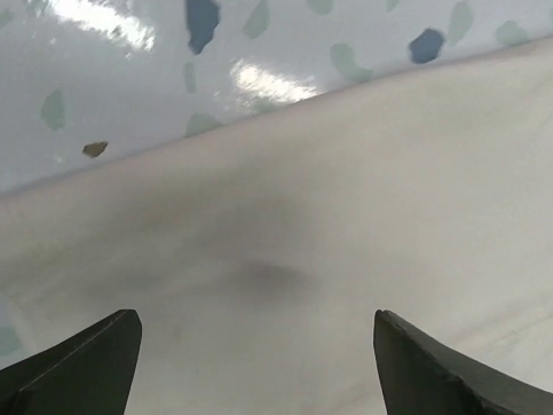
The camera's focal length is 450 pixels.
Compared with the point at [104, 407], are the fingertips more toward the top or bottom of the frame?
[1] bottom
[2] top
2
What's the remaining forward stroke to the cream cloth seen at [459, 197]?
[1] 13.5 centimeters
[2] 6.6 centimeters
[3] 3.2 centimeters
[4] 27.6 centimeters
2
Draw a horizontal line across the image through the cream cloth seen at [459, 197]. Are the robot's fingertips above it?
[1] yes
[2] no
2
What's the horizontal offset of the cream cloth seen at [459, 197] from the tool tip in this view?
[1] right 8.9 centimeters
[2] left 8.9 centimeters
1
